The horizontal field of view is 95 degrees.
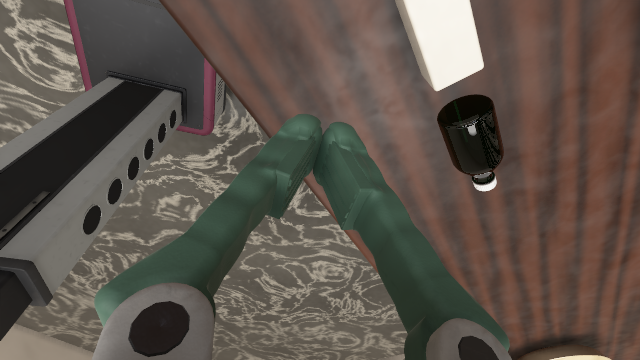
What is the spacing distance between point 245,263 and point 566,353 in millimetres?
1561

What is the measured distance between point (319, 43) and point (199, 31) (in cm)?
12.6

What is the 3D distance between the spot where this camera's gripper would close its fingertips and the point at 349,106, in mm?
243

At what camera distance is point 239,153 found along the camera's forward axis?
4.371ft

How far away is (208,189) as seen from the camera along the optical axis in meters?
1.463

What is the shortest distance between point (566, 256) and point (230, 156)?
1205mm

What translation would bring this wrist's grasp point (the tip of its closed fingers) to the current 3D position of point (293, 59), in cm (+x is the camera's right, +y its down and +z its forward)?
(-2.8, -11.8, 19.1)

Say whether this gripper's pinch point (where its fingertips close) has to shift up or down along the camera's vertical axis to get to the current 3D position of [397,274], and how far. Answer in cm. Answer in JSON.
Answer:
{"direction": "down", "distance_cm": 4.4}

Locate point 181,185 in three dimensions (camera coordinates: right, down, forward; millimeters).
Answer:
(-683, 27, 1444)

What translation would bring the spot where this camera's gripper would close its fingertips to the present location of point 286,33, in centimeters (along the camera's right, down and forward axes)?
(-3.4, -13.8, 17.5)

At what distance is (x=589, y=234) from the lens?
0.524m

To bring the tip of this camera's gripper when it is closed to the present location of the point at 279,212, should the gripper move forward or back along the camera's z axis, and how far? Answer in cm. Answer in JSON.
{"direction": "back", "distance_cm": 3.0}

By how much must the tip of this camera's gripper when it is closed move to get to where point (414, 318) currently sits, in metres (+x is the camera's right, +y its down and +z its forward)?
(0.027, 0.054, -0.055)

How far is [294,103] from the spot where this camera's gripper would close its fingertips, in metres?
0.239

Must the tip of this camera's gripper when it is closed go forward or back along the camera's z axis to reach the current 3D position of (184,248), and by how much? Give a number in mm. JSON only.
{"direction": "back", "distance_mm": 68}

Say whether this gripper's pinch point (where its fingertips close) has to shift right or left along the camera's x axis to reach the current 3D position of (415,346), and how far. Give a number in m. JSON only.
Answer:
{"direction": "right", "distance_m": 0.025}

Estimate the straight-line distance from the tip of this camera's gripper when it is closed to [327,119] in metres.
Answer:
0.246

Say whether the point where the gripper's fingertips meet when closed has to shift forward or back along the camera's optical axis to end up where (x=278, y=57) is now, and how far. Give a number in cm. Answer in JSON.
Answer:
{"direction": "forward", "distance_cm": 19.0}

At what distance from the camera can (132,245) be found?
5.657ft

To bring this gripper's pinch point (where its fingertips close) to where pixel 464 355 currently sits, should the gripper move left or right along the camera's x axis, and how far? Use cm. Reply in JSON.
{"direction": "right", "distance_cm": 3.2}
